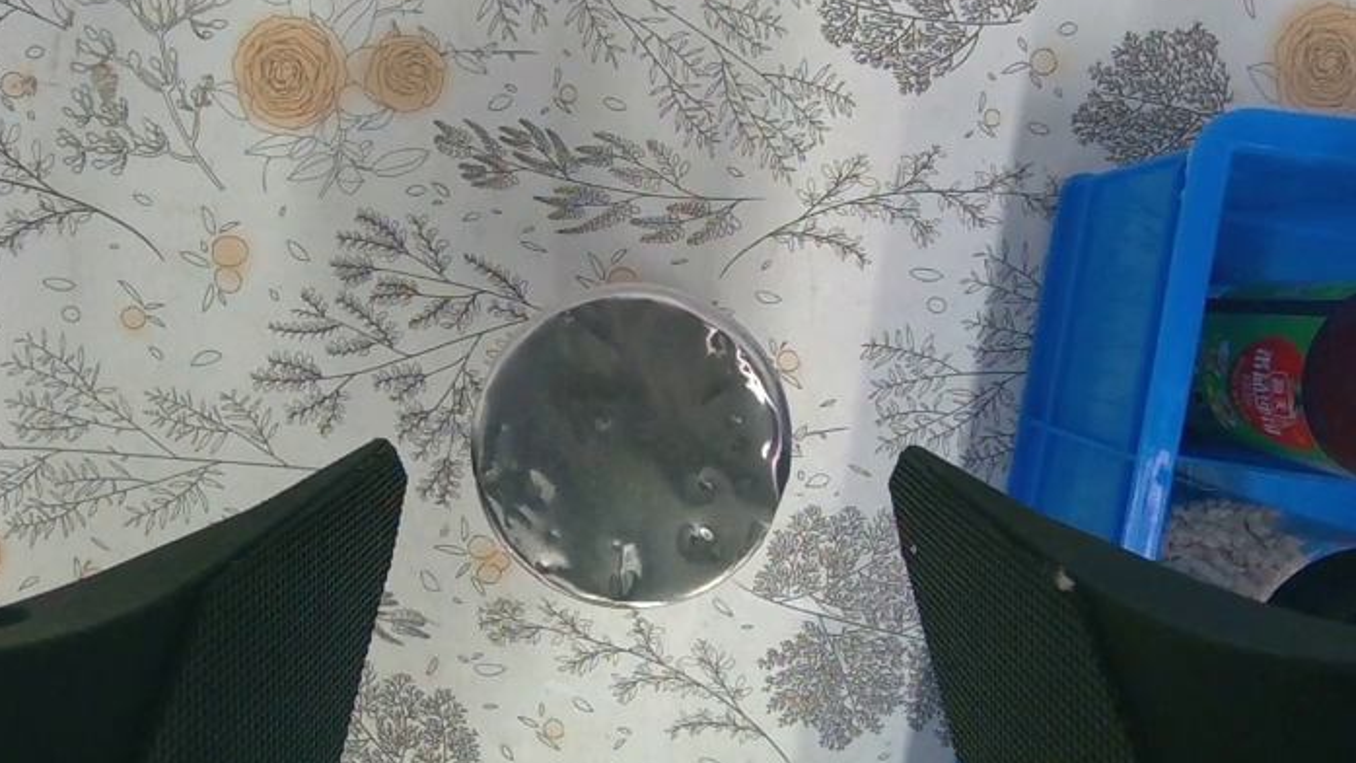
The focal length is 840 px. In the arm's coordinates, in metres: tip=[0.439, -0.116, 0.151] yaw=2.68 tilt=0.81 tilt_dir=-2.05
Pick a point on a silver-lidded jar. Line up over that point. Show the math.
Silver-lidded jar: pixel (631, 415)
Spot straight below the gripper: (649, 456)
Gap right in the picture ≈ -0.003 m
Gap up in the picture ≈ 0.008 m
Picture right, in the arm's axes = (cos(yaw), sin(yaw)) = (cos(2.68), sin(2.68)) = (-0.895, 0.445)
Picture up, in the arm's axes = (-sin(yaw), cos(yaw)) = (-0.445, -0.895)
Move = gap right * picture right + gap up * picture up = -0.003 * (-0.895, 0.445) + 0.008 * (-0.445, -0.895) = (-0.001, -0.008) m
New position = tip + move = (0.439, -0.116) + (-0.001, -0.008) = (0.438, -0.124) m
Distance to move = sqrt((-0.001)^2 + (-0.008)^2) = 0.008 m
Already lined up (within 0.02 m)? 0.008 < 0.02, so yes
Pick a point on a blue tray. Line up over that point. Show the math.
Blue tray: pixel (1308, 197)
Spot straight below the gripper: (649, 456)
Gap right in the picture ≈ 0.192 m
Gap up in the picture ≈ 0.059 m
Picture right, in the arm's axes = (cos(yaw), sin(yaw)) = (cos(2.68), sin(2.68)) = (-0.895, 0.445)
Picture up, in the arm's axes = (-sin(yaw), cos(yaw)) = (-0.445, -0.895)
Move = gap right * picture right + gap up * picture up = 0.192 * (-0.895, 0.445) + 0.059 * (-0.445, -0.895) = (-0.198, 0.033) m
New position = tip + move = (0.439, -0.116) + (-0.198, 0.033) = (0.241, -0.083) m
Distance to move = sqrt((-0.198)^2 + 0.033^2) = 0.201 m
Already lined up (within 0.02 m)? 0.201 >= 0.02, so no
